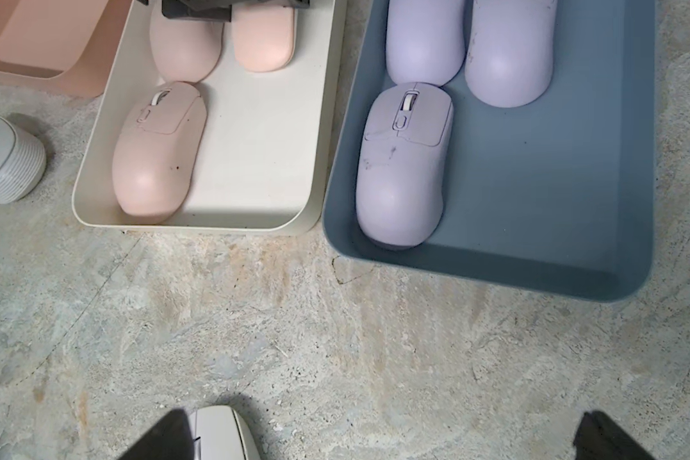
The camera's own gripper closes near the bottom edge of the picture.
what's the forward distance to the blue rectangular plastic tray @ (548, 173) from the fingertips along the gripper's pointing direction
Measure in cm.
The blue rectangular plastic tray @ (548, 173): 20.5 cm.

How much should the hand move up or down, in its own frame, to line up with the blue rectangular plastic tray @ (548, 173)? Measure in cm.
The TCP, moving up or down in the gripper's own frame to center on the blue rectangular plastic tray @ (548, 173), needs to go 3.1 cm down.

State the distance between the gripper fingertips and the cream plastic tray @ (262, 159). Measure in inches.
About 10.8 in from the cream plastic tray @ (262, 159).

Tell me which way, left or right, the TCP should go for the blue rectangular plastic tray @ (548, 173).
From what I can see, right.

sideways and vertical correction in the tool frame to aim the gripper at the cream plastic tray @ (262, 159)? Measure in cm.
To center the cream plastic tray @ (262, 159) on the tool axis, the gripper moves 9.2 cm left and 4.4 cm down.

